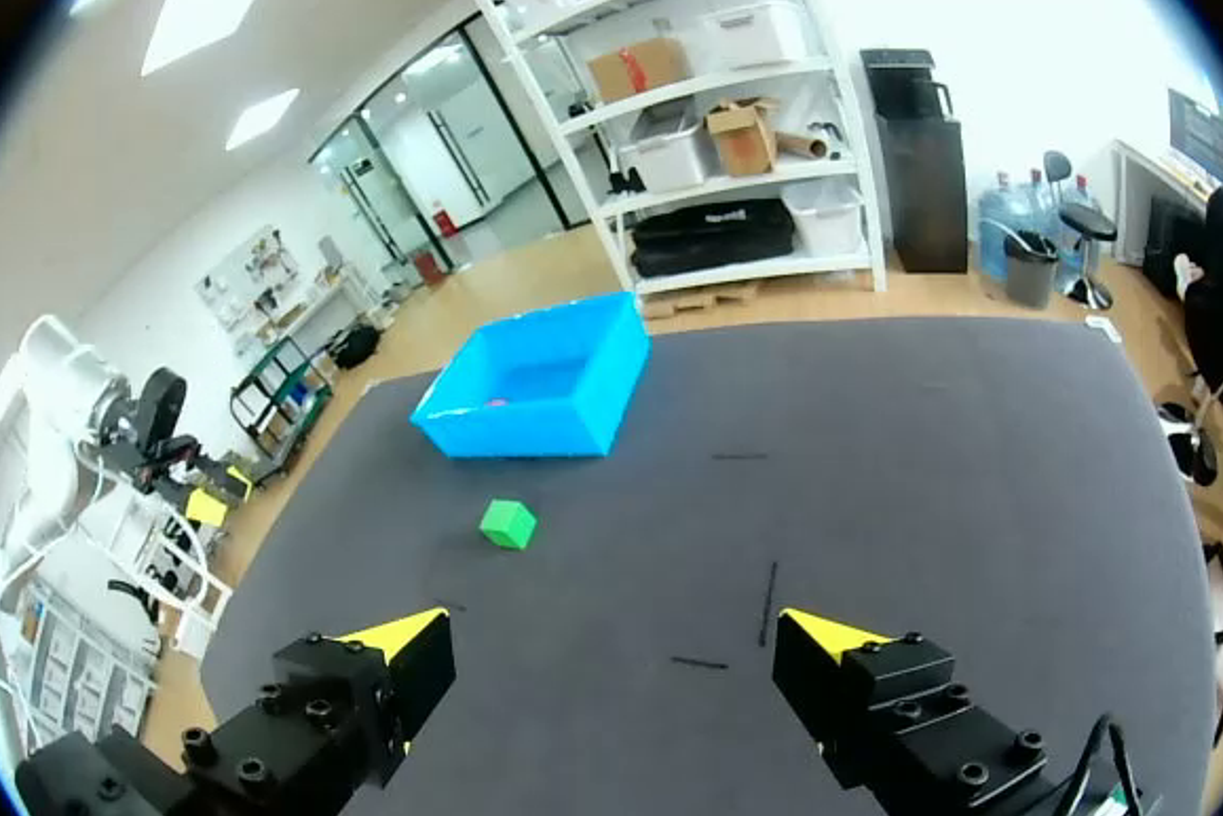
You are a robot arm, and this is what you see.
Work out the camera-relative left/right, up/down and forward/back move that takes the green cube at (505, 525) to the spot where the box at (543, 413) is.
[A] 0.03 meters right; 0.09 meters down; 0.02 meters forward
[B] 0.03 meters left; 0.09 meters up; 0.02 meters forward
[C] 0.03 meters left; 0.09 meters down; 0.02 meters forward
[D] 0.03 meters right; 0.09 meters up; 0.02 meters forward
D
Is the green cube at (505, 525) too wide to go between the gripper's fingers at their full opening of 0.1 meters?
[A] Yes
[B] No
B
